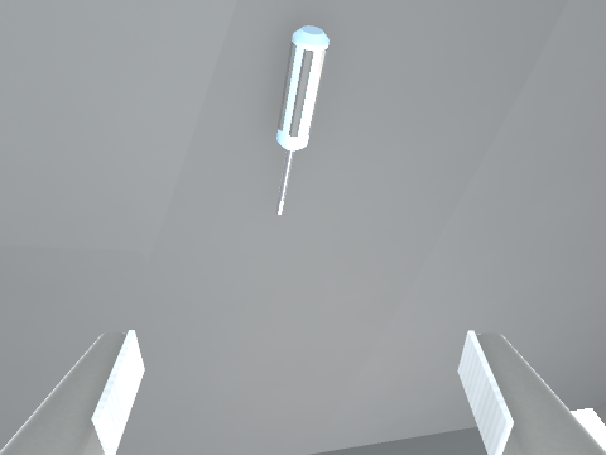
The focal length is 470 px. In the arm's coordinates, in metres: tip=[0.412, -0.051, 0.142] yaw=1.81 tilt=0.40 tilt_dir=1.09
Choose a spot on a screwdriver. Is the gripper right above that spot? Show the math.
Screwdriver: pixel (299, 95)
Where the gripper would land: (207, 87)
Error right in the image ≈ 0.035 m
Error up in the image ≈ -0.002 m
Image right, in the arm's axes = (cos(yaw), sin(yaw)) = (cos(1.81), sin(1.81)) = (-0.237, 0.972)
Image up, in the arm's axes = (-sin(yaw), cos(yaw)) = (-0.972, -0.237)
Move = error right * image right + error up * image up = 0.035 * (-0.237, 0.972) + (-0.002) * (-0.972, -0.237) = (-0.006, 0.034) m
Goal = tip + move = (0.412, -0.051) + (-0.006, 0.034) = (0.406, -0.017) m
Length of the move = sqrt((-0.006)^2 + 0.034^2) = 0.035 m
Lined up (within 0.02 m)? 0.035 >= 0.02, so no
